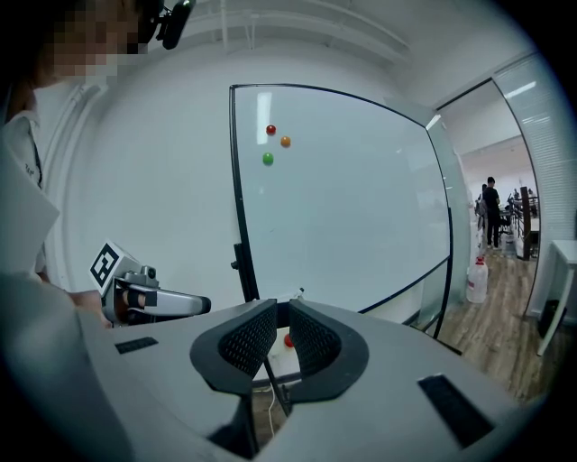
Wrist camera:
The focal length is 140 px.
In terms of depth, which comes first from the camera: the spot at (242, 300) or the spot at (367, 155)?

the spot at (242, 300)

What's the camera depth reading for the spot at (220, 170)? A rough figure will do. Say it as you would aloud.

thirteen inches

Can you tell how much farther the camera is from the spot at (389, 191) than from the spot at (280, 268)? A rough figure will do. Say it as you would aloud.

three inches

